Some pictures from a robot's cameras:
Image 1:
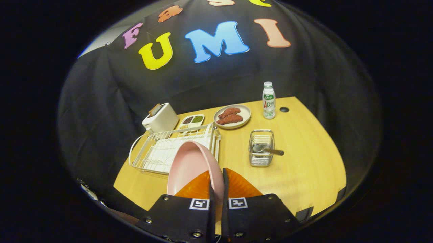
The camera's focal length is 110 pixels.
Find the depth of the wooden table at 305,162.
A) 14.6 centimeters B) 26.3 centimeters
B
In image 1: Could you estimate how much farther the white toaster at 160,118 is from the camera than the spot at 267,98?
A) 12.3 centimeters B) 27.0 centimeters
A
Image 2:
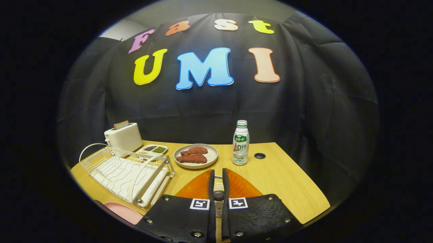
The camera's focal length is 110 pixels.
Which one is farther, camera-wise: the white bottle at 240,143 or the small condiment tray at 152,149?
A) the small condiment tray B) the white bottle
A
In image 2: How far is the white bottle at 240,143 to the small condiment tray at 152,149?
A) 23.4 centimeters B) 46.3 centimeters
B
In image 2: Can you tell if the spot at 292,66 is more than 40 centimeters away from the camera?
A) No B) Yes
B
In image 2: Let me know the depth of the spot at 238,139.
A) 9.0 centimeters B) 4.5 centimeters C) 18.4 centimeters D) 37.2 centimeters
D
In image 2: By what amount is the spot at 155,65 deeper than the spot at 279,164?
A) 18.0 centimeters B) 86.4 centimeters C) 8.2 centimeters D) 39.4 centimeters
A
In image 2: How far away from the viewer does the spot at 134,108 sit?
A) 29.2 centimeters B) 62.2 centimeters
B
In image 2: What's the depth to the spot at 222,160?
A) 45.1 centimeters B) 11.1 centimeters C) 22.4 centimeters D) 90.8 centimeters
A
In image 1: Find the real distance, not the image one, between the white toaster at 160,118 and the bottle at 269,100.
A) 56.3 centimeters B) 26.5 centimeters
A
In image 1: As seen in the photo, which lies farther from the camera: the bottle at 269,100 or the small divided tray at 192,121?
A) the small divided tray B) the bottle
A
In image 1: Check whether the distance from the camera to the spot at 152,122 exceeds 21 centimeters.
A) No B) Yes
B
